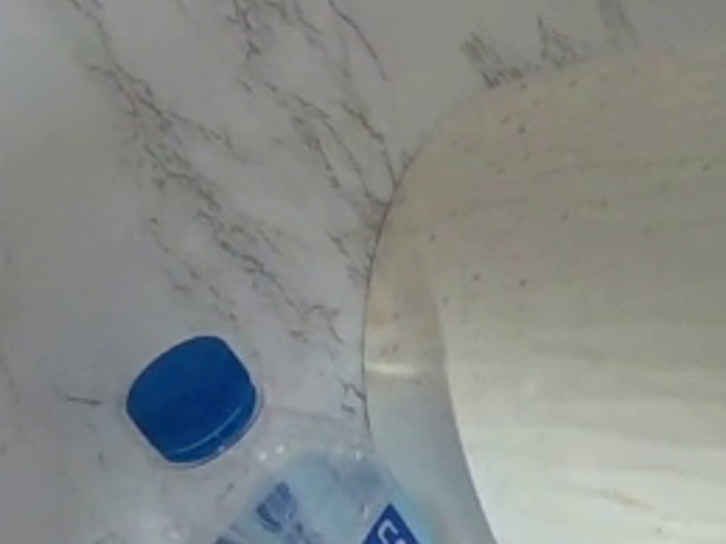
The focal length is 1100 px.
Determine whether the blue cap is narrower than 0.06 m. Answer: yes
